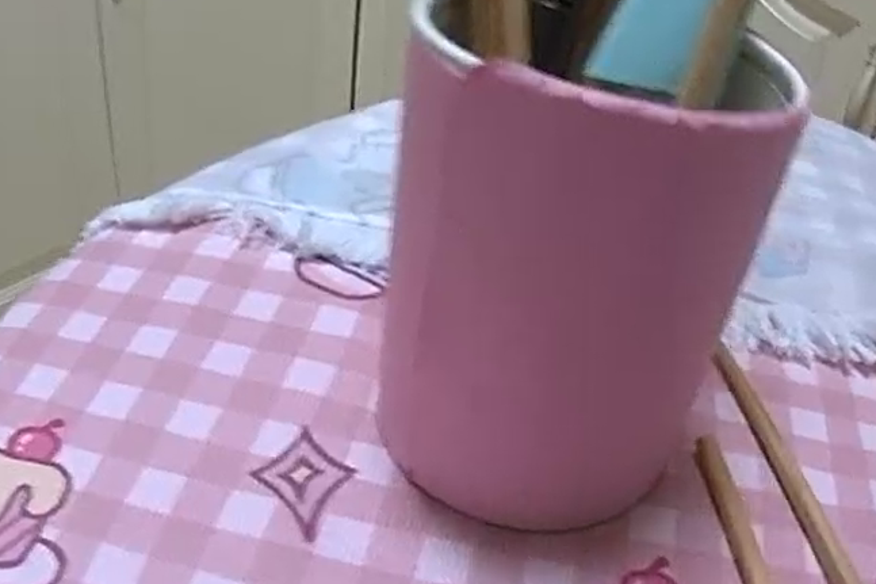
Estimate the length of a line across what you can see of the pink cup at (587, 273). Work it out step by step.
Actual size ≈ 7.0 cm
Endpoints: (393, 236), (733, 301)
Apparent size = √((733 - 393)² + (301 - 236)²) = 346 px
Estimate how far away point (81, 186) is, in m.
1.051
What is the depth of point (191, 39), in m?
1.035
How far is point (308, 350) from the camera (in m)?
0.234
